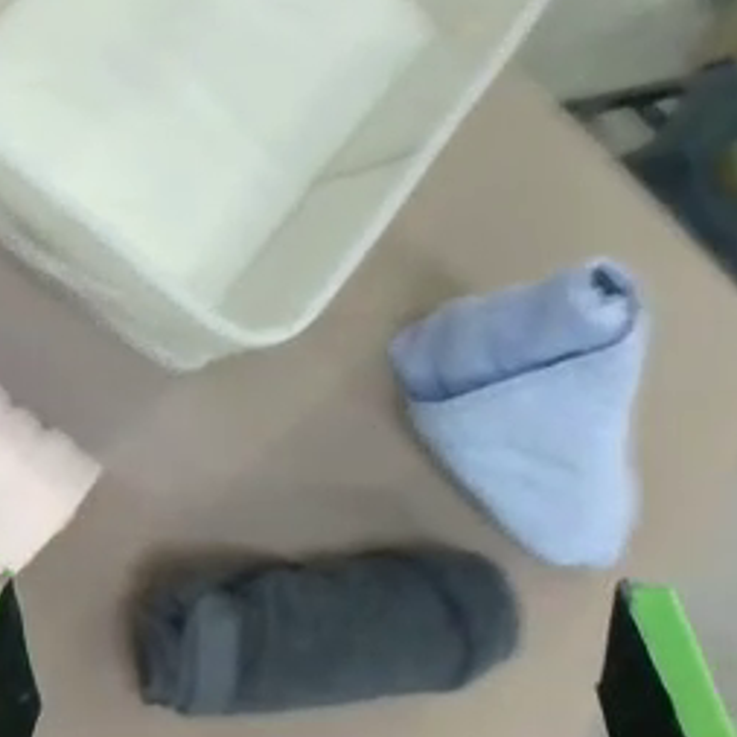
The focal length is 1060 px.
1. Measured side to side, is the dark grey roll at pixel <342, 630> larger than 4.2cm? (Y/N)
Y.
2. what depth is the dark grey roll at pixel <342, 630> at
51.1cm.
